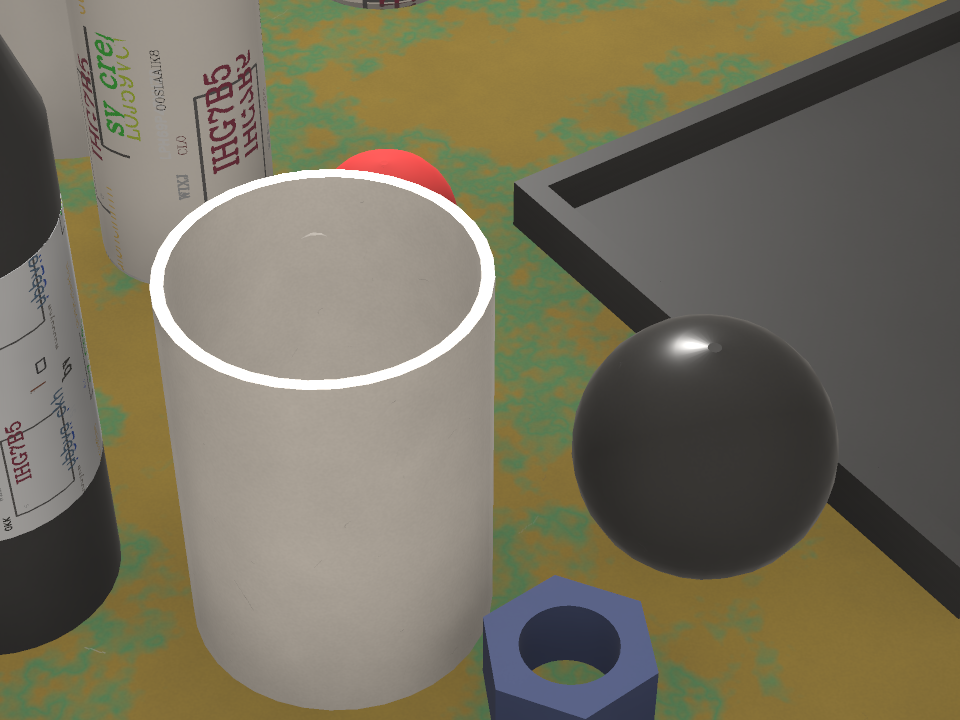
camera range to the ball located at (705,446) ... 48.0 centimeters
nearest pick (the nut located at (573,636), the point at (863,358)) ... The nut located at (573,636)
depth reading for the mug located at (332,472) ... 43.9 centimeters
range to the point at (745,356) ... 49.0 centimeters
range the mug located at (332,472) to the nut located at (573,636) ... 9.2 centimeters
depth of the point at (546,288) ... 61.1 centimeters
